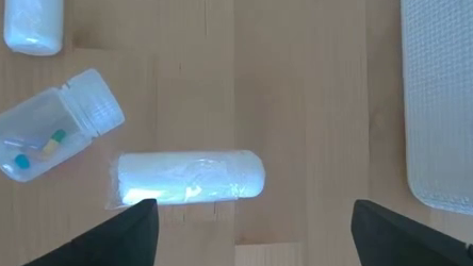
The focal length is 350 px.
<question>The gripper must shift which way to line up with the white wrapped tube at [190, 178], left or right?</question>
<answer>left</answer>
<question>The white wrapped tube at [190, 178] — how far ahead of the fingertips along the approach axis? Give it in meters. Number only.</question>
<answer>0.074</answer>
